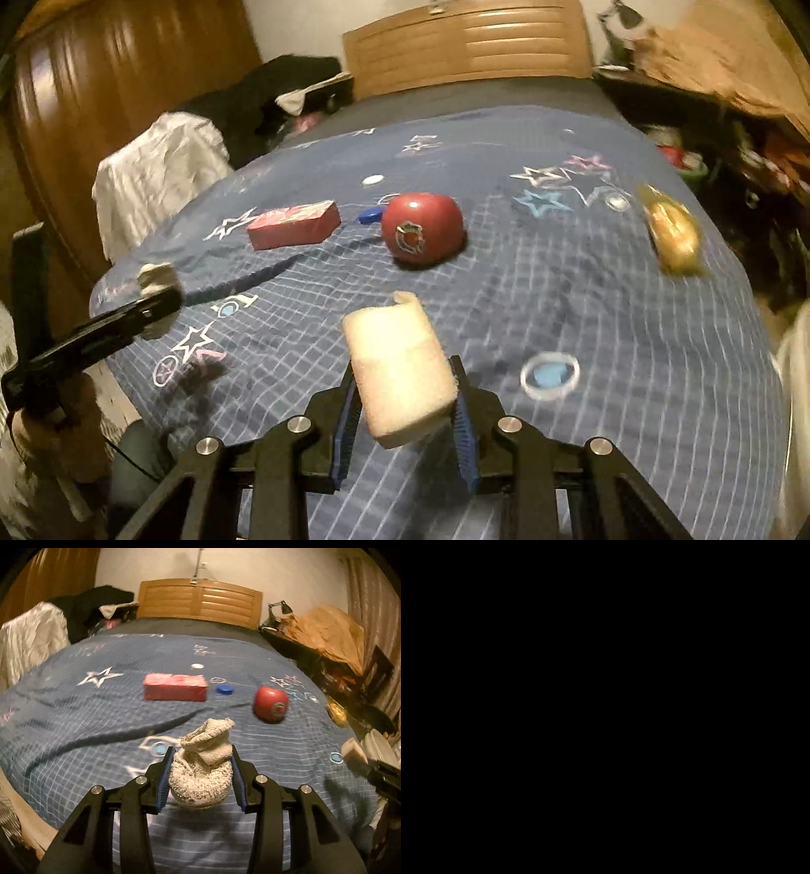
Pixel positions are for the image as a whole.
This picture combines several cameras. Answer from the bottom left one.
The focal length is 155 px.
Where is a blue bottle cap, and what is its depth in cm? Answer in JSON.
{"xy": [225, 690], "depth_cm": 36.7}
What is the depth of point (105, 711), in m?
0.260
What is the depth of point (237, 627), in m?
1.469
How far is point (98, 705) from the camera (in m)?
0.271
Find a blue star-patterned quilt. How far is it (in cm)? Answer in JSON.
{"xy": [75, 724], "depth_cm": 21.7}
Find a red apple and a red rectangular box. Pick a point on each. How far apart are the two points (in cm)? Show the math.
Red apple: at (271, 704), depth ≈ 28.8 cm
Red rectangular box: at (175, 687), depth ≈ 31.0 cm
Difference in the image plane ≈ 19.6 cm
Depth difference = 31.0 − 28.8 = 2.2 cm
Straight-line distance = √(difference in the image plane² + depth difference²) = √(19.6² + 2.2²) = 19.7 cm
